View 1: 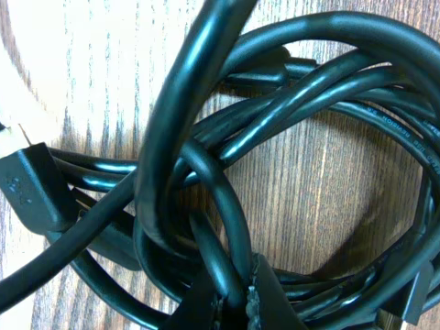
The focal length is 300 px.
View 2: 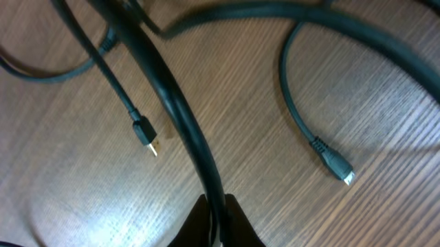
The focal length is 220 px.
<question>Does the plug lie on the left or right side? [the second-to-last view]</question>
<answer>left</answer>
